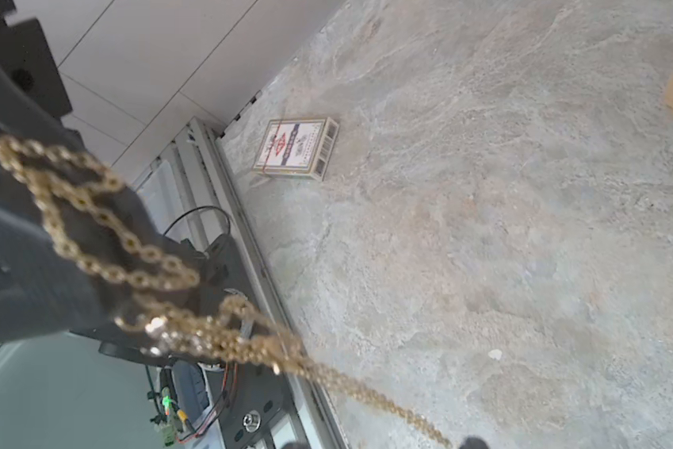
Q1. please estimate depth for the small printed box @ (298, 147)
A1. roughly 0.559 m

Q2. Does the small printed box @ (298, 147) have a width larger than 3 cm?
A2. yes

